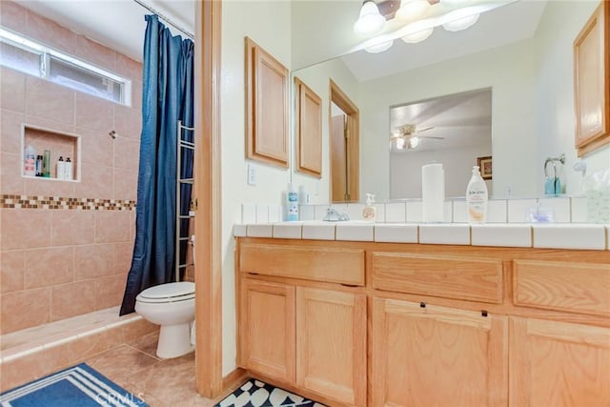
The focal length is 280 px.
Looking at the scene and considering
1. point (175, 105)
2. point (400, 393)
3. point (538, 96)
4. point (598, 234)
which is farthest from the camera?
point (175, 105)

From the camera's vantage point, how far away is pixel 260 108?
5.07 ft

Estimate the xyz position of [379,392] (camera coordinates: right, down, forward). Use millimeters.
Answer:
(279, 705, 1049)

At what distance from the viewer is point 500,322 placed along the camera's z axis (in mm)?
870

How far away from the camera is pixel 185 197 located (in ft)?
7.91

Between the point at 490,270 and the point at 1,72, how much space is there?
299cm

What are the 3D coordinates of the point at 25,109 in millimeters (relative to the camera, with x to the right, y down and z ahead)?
(-1962, -662, 1971)

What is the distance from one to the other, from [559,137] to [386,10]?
1.08 metres

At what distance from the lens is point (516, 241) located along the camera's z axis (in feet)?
2.75

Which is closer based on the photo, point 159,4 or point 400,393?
point 400,393

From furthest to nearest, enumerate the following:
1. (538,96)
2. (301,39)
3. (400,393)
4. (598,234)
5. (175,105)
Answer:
(175,105) → (301,39) → (538,96) → (400,393) → (598,234)

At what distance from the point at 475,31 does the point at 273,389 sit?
2.00 m

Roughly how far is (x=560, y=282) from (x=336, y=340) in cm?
76

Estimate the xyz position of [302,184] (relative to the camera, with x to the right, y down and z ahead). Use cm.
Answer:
(-2, -13, 186)

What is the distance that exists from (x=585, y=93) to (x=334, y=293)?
128 cm

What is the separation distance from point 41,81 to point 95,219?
108 centimetres

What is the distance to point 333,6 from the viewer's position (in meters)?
1.74

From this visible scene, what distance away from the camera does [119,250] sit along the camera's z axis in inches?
98.4

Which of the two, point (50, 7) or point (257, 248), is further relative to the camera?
point (50, 7)

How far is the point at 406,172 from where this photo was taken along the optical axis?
1.53 metres

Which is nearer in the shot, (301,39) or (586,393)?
(586,393)

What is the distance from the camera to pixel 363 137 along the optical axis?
1722 mm

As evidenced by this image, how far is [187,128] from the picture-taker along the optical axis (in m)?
2.35
